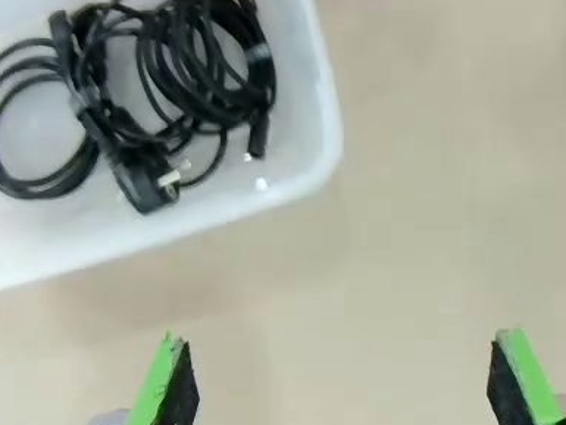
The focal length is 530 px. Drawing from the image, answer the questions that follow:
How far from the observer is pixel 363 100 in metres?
0.432

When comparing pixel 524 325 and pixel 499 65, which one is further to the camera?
pixel 524 325

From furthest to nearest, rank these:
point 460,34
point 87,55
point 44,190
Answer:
point 460,34 → point 44,190 → point 87,55

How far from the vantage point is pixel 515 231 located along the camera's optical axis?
1.509ft

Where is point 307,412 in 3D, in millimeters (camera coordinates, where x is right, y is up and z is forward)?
(20, -186, 474)

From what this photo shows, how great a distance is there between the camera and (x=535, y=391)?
0.103 m

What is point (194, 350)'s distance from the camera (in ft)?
1.496

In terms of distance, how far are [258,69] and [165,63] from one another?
0.225 feet

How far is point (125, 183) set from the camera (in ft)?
1.126

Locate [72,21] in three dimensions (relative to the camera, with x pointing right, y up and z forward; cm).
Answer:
(-15.8, 13.9, 35.8)

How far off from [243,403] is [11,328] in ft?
0.741

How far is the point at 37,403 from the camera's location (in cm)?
45.4

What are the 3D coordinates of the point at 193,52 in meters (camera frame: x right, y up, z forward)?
(-0.062, 0.107, 0.344)

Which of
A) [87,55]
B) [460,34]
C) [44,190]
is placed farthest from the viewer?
[460,34]

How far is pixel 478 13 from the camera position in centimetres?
42.6

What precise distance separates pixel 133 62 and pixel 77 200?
0.394 ft

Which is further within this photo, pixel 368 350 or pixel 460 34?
pixel 368 350

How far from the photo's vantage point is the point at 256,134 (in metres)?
0.376

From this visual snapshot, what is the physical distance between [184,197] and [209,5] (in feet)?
0.493

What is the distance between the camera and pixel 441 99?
0.436 m

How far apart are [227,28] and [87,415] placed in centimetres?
36.6

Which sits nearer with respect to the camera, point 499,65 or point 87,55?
point 87,55

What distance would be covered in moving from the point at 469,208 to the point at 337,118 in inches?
7.76
